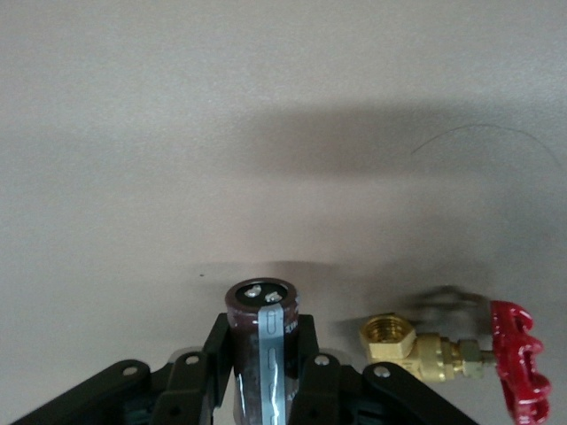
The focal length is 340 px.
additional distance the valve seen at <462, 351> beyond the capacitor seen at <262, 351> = 0.022m.
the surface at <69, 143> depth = 0.171m.
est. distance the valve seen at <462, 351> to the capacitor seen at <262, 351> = 0.091m.
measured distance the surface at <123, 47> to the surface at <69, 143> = 0.055m.
